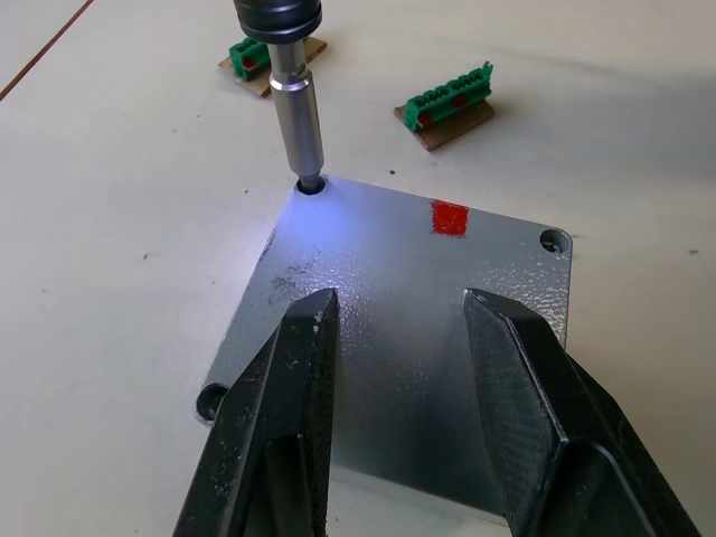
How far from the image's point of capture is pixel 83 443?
0.138m

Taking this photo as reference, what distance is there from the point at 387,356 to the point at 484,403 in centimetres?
2.3

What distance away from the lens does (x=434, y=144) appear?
20.3 cm

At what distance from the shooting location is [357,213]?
11.6cm

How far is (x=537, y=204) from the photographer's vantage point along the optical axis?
19.4cm

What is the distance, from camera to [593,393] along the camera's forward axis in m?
0.063

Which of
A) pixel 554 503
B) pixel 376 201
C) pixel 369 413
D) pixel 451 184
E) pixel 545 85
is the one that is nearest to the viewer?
pixel 554 503

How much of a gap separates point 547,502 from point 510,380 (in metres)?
0.018

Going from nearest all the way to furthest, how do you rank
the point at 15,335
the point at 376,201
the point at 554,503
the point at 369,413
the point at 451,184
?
the point at 554,503, the point at 369,413, the point at 376,201, the point at 15,335, the point at 451,184

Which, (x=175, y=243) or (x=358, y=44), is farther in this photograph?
(x=358, y=44)

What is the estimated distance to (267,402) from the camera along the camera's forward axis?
0.204ft

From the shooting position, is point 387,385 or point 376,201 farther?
point 376,201

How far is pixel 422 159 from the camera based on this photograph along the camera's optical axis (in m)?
0.202

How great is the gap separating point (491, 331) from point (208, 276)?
118 millimetres

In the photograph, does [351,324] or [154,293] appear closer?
[351,324]

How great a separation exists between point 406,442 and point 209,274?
0.108 m

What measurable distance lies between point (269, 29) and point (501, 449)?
0.087 metres

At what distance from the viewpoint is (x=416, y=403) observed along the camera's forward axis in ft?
0.306

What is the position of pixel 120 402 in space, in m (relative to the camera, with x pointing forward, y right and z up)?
(0.144, -0.079, -0.045)

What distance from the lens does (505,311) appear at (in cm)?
8.0

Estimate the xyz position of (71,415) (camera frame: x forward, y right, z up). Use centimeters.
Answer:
(14.1, -9.3, -4.8)

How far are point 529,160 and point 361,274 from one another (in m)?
0.136

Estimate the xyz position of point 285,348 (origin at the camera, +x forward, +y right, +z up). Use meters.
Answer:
(0.071, -0.012, -0.013)
